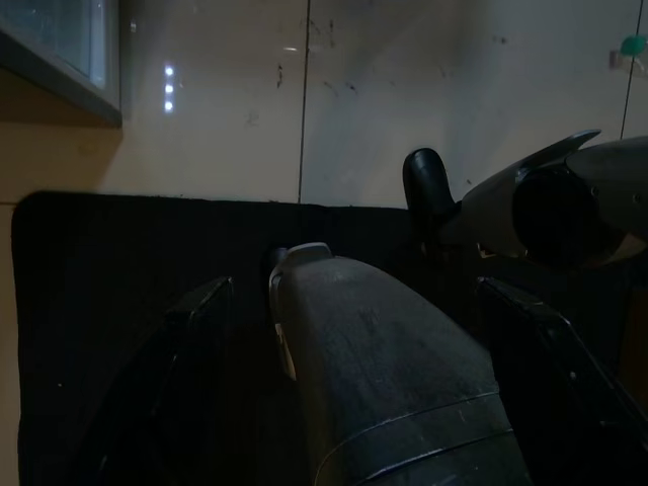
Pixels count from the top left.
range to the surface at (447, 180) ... 62 cm.
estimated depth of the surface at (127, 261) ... 57 cm.
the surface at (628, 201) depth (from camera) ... 26 cm.
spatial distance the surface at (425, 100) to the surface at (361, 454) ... 60 cm.
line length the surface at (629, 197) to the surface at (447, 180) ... 37 cm.
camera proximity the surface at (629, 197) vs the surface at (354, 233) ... The surface at (629, 197).
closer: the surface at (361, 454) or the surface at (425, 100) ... The surface at (361, 454).
